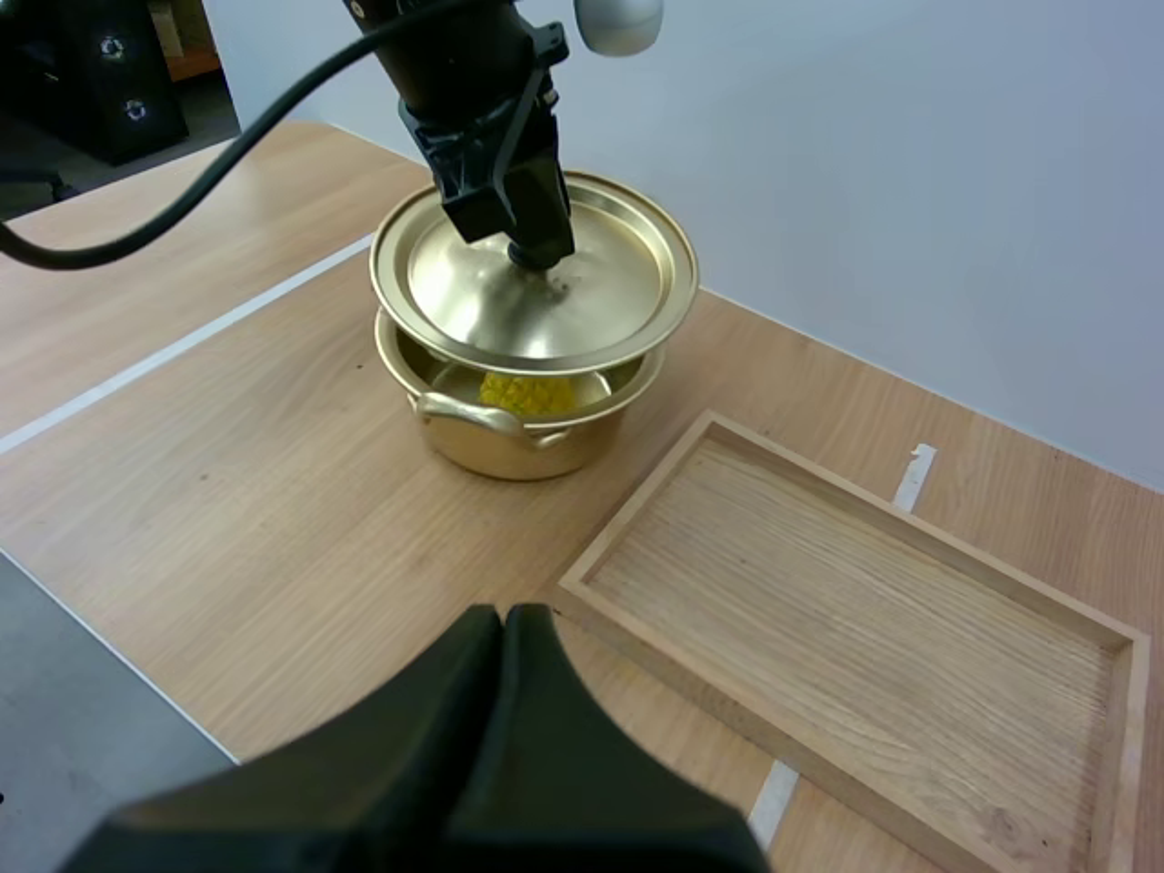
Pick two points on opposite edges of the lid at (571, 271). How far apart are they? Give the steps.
Physical size ≈ 16.9 cm
Endpoints: (379, 295), (694, 257)
Size in the image = √((694 − 379)² + (295 − 257)²) = 317 px
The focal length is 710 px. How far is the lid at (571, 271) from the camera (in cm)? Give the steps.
Distance = focal length × physical size ÷ size in the image = 710 × 16.9 ÷ 317 = 37.9 cm
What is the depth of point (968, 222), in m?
0.43
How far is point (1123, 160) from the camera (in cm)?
37.1
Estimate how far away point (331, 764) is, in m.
0.06
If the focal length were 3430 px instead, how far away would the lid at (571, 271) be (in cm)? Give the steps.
Distance = focal length × physical size ÷ size in the image = 3430 × 16.9 ÷ 317 = 182.9 cm
